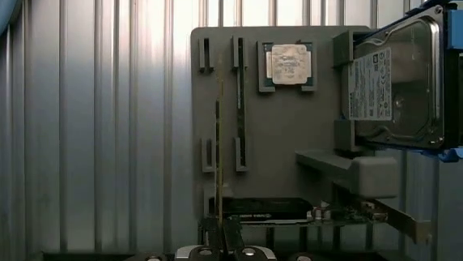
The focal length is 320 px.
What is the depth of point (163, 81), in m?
0.362
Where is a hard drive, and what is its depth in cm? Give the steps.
Location: (401, 97)
Edges: (401, 20), (401, 147)
Size in the image = 147 − 20 = 127 px
Physical size ≈ 10.3 cm
Depth = focal length × physical size ÷ size in the image = 320 × 10.3 ÷ 127 = 26.0 cm
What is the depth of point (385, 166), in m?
0.225
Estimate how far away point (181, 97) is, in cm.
36.1
